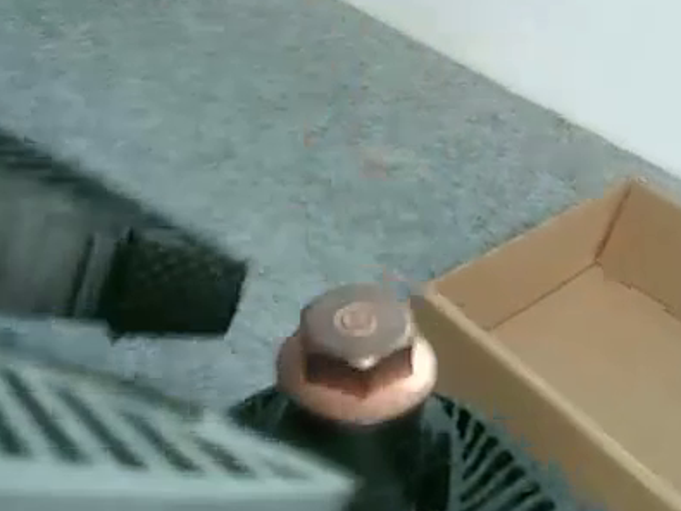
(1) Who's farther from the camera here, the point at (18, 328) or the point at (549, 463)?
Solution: point at (18, 328)
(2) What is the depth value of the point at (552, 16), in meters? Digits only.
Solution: 0.487
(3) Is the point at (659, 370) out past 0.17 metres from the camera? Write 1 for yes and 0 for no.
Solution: 1
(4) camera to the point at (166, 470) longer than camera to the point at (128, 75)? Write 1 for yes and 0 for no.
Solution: 0
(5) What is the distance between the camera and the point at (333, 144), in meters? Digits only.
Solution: 0.454
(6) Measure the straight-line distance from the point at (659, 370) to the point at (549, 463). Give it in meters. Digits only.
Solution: 0.114
